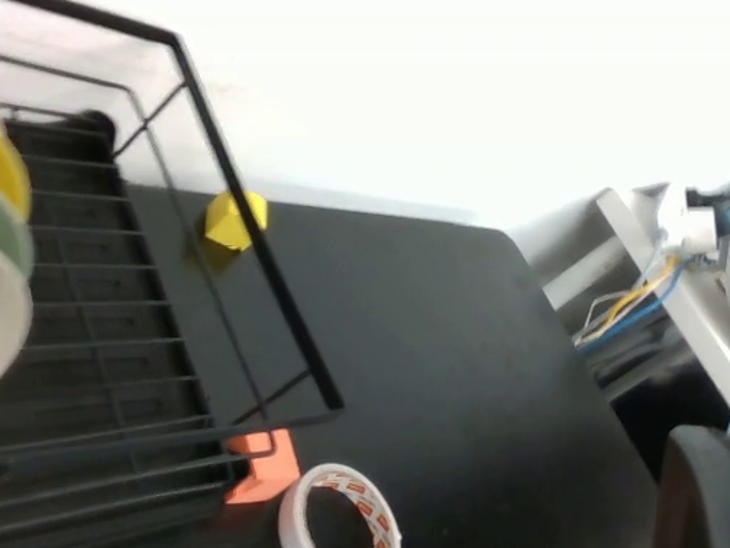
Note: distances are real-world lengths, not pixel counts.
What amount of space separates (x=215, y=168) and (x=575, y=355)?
525 millimetres

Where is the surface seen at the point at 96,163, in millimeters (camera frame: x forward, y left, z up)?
(665, 201, 83)

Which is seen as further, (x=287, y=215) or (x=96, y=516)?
(x=287, y=215)

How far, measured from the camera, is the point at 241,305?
28.16 inches

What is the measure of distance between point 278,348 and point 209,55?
235mm

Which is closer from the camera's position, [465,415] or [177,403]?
[177,403]

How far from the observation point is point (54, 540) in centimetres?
48.3

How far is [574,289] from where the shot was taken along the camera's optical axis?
1.308 m

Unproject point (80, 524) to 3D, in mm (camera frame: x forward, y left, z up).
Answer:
(493, 157, -138)

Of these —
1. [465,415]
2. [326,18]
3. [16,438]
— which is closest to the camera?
[16,438]

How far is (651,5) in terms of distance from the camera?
847 millimetres

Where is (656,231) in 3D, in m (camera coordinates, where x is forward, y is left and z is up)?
(1.223, -0.411, 0.060)

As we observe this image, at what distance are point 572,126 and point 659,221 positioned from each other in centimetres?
29.5

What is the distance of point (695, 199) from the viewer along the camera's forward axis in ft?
4.236

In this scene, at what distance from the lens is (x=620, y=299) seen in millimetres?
1231

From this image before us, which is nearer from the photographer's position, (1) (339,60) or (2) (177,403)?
(2) (177,403)

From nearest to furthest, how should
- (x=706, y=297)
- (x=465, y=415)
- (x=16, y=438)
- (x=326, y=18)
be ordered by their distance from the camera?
1. (x=16, y=438)
2. (x=326, y=18)
3. (x=465, y=415)
4. (x=706, y=297)

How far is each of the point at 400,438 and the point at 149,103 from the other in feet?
1.117

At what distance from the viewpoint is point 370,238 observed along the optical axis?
91.4 centimetres

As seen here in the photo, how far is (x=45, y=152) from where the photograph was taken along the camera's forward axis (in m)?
0.646

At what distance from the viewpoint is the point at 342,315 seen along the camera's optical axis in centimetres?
79.8

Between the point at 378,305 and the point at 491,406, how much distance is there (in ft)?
0.507

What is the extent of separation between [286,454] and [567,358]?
552 millimetres
